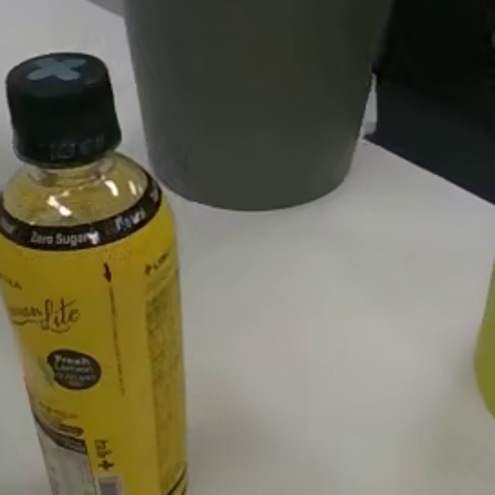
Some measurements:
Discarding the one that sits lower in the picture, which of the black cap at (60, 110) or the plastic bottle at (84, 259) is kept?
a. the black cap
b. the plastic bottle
a.
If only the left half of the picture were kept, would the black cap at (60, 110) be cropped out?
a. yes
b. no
b.
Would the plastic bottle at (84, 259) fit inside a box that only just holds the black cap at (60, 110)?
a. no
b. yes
a.
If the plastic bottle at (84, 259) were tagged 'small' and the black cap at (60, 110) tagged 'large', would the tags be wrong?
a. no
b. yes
b.
